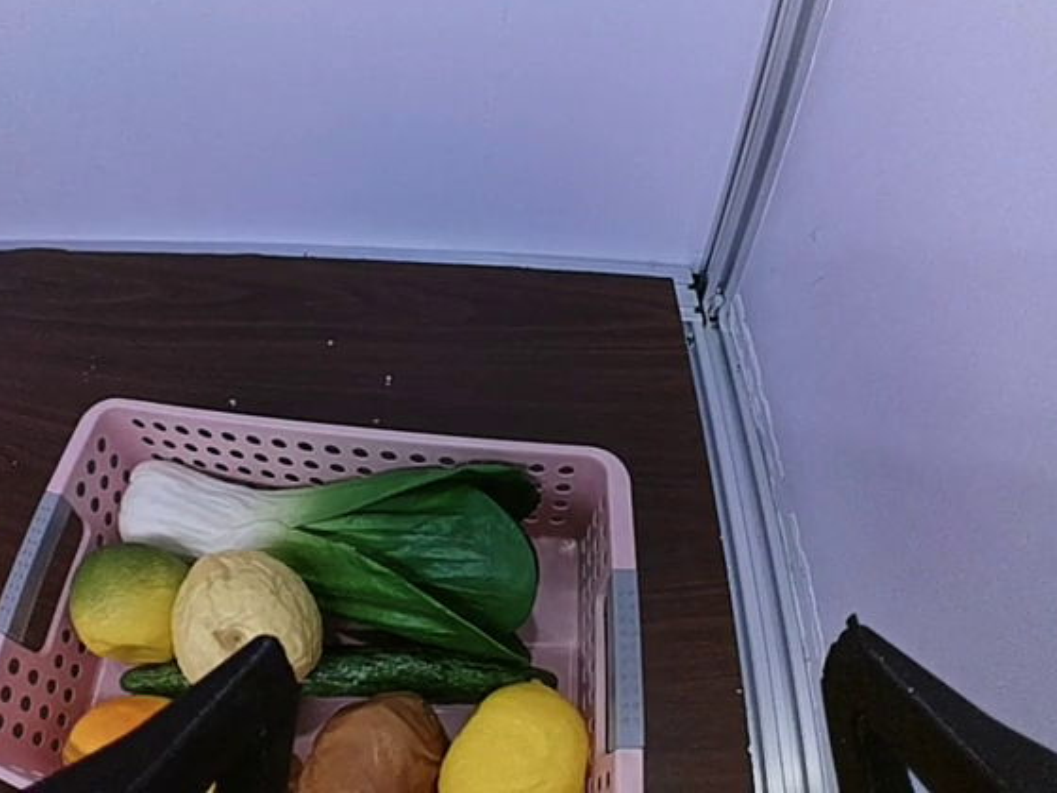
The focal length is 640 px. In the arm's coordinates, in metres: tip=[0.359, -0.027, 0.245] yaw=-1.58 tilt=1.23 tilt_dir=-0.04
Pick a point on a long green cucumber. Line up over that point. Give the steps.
Long green cucumber: pixel (444, 678)
Spot straight below the gripper: below the picture
Offset right in the picture ~ -0.037 m
Offset up in the picture ~ 0.056 m
Picture right, in the arm's axes = (cos(yaw), sin(yaw)) = (cos(-1.58), sin(-1.58)) = (-0.009, -1.000)
Picture up, in the arm's axes = (-sin(yaw), cos(yaw)) = (1.000, -0.009)
Move = offset right * picture right + offset up * picture up = -0.037 * (-0.009, -1.000) + 0.056 * (1.000, -0.009) = (0.056, 0.036) m
New position = tip + move = (0.359, -0.027) + (0.056, 0.036) = (0.415, 0.009) m
Distance to move = sqrt(0.056**2 + 0.036**2) = 0.067 m
Lined up before moving (within 0.02 m)? 0.067 >= 0.02, so no
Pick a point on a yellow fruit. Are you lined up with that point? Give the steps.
Yellow fruit: pixel (525, 744)
Spot straight below the gripper: below the picture
Offset right in the picture ~ 0.001 m
Offset up in the picture ~ 0.019 m
Picture right, in the arm's axes = (cos(yaw), sin(yaw)) = (cos(-1.58), sin(-1.58)) = (-0.009, -1.000)
Picture up, in the arm's axes = (-sin(yaw), cos(yaw)) = (1.000, -0.009)
Move = offset right * picture right + offset up * picture up = 0.001 * (-0.009, -1.000) + 0.019 * (1.000, -0.009) = (0.019, -0.001) m
New position = tip + move = (0.359, -0.027) + (0.019, -0.001) = (0.378, -0.028) m
Distance to move = sqrt(0.019**2 + (-0.001)**2) = 0.019 m
Lined up (within 0.02 m)? 0.019 < 0.02, so yes
